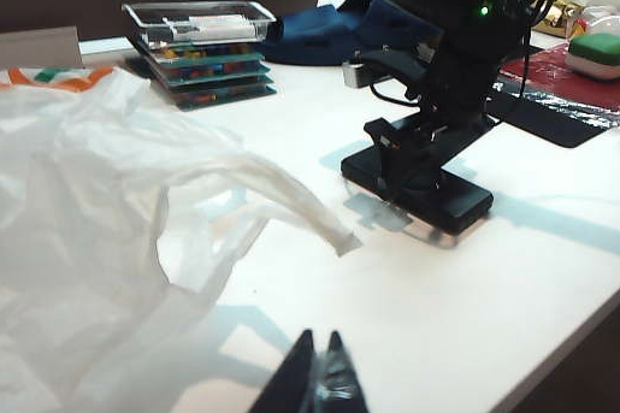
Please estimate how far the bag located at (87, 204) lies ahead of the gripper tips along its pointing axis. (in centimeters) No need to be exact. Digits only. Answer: 14
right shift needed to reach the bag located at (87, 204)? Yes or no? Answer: No.
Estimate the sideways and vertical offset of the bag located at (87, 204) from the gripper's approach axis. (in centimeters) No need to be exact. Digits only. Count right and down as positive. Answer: (-12, 7)
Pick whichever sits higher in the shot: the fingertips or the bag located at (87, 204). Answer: The bag located at (87, 204).
